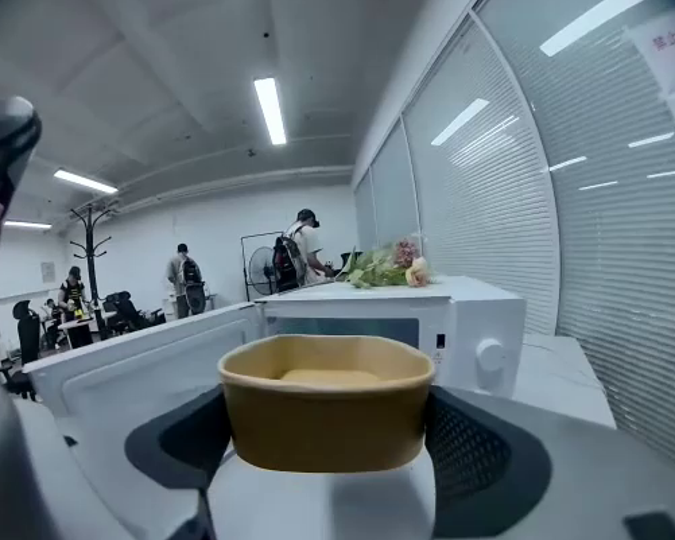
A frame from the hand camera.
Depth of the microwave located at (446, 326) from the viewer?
Approximately 28.1 cm.
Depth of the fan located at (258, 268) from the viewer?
Approximately 382.7 cm.
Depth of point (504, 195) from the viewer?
Approximately 88.5 cm.
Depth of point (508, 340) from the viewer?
Approximately 22.9 cm.
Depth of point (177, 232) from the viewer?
Approximately 412.6 cm.
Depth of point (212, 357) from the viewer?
Approximately 29.4 cm.
